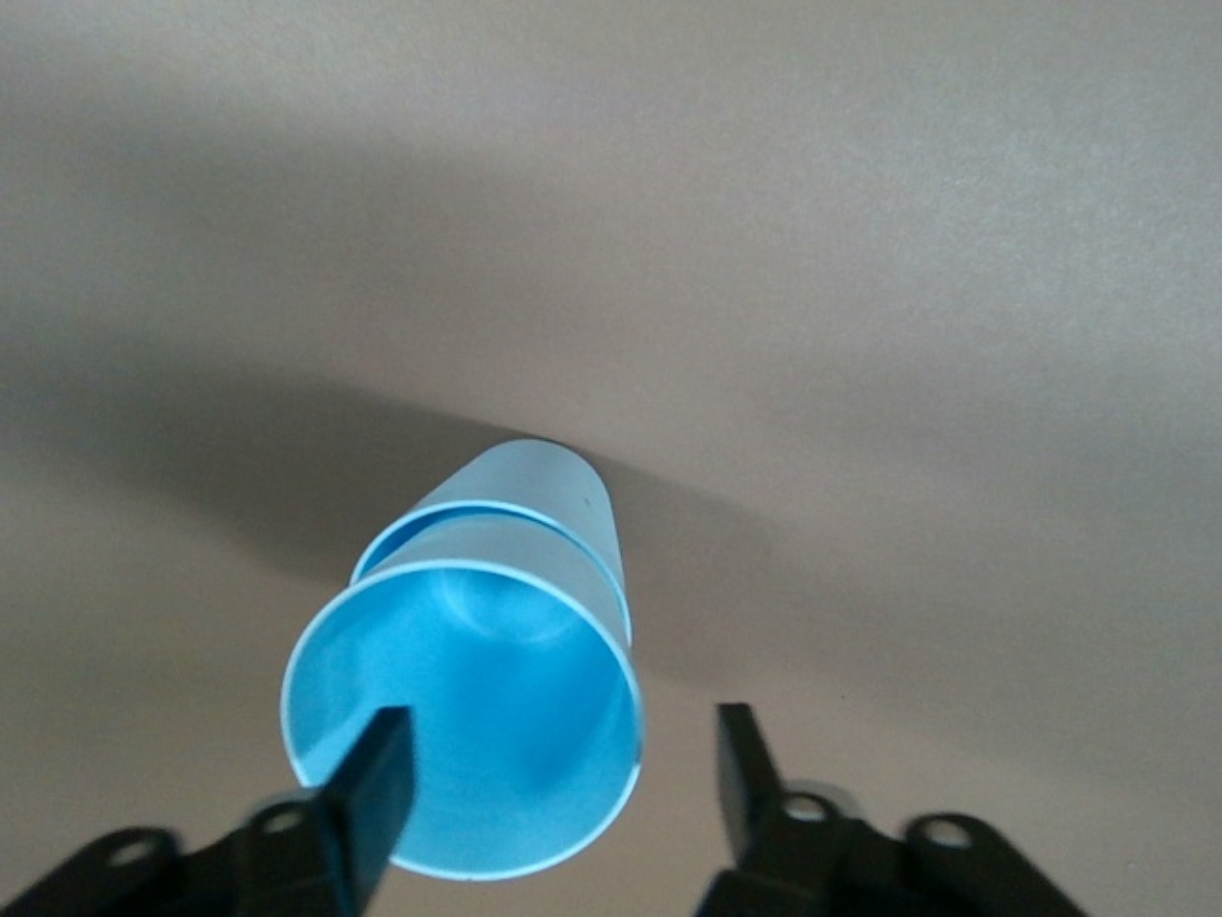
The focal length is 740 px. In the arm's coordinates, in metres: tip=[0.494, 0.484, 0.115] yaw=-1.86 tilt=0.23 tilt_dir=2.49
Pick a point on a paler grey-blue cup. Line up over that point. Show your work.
Paler grey-blue cup: pixel (482, 612)
Spot straight below the gripper: (608, 525)
Error right in the image ≈ -0.041 m
Error up in the image ≈ -0.021 m
Image right, in the arm's axes = (cos(yaw), sin(yaw)) = (cos(-1.86), sin(-1.86)) = (-0.285, -0.958)
Image up, in the arm's axes = (-sin(yaw), cos(yaw)) = (0.958, -0.285)
Move = error right · image right + error up · image up = -0.041 · (-0.285, -0.958) + (-0.021) · (0.958, -0.285) = (-0.008, 0.045) m
Goal = tip + move = (0.494, 0.484) + (-0.008, 0.045) = (0.486, 0.529) m
Length of the move = √((-0.008)² + 0.045²) = 0.046 m
Lined up before the move (within 0.02 m)? 0.046 ≥ 0.02, so no
